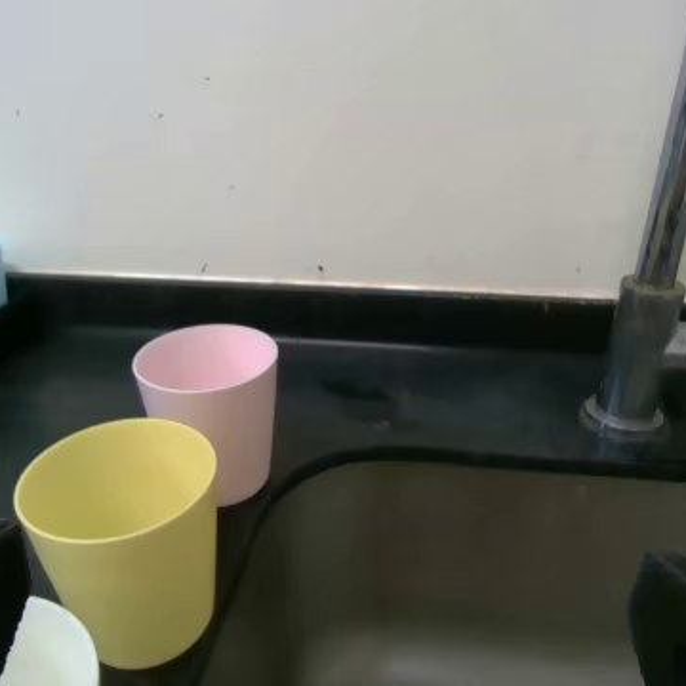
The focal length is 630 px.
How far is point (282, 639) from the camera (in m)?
0.307
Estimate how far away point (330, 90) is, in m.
0.455
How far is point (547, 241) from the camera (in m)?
0.480
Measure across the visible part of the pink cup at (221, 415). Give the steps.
True size ≈ 6.3 cm
Endpoints: (151, 415), (273, 415)
Apparent size = 273 − 151 = 122 px
